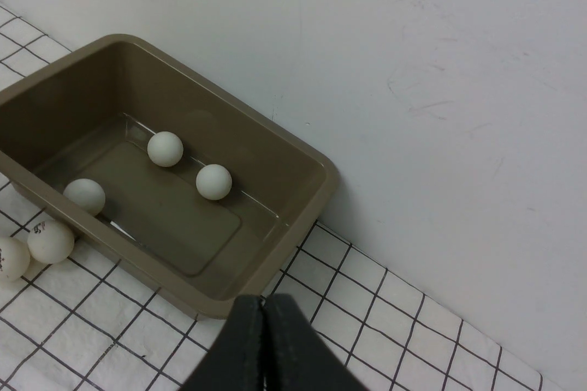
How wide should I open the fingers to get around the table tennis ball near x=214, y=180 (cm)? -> 3.9 cm.
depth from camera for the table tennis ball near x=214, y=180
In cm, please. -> 53.7 cm.
